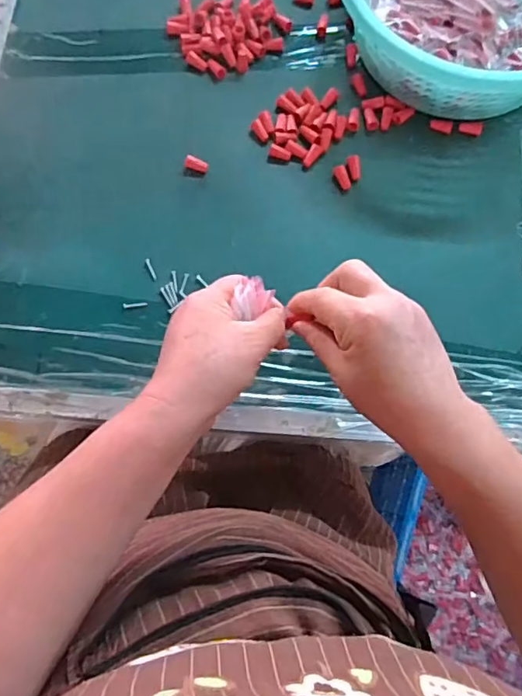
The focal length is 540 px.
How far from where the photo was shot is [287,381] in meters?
0.480

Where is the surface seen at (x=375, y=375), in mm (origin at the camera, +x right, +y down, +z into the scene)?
(70, 16, 329)

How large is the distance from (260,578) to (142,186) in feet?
1.234

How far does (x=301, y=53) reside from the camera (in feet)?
1.860

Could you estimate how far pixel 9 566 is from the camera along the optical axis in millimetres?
274

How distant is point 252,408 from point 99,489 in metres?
0.196

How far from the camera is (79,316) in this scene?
0.492 m

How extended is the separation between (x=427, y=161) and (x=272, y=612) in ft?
1.467

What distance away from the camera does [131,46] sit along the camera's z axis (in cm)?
57.4

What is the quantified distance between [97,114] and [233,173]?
15.5 cm

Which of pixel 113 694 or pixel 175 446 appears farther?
pixel 175 446

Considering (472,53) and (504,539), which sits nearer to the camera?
(504,539)

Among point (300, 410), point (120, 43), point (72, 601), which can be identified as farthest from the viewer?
point (120, 43)

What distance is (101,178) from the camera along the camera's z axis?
53.1 centimetres

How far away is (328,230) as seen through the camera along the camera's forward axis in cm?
52.7

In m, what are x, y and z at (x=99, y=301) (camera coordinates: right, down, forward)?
(-0.149, -0.044, 0.495)

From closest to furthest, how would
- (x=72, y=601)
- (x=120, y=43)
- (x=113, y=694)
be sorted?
(x=113, y=694) → (x=72, y=601) → (x=120, y=43)

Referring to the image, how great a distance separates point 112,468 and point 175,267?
25.1 centimetres

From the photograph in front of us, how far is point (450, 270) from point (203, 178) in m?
0.259

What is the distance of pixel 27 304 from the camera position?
497 mm

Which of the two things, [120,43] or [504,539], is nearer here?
[504,539]

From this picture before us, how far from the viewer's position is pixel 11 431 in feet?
4.028

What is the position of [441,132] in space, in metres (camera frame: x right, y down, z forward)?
(0.187, -0.224, 0.548)
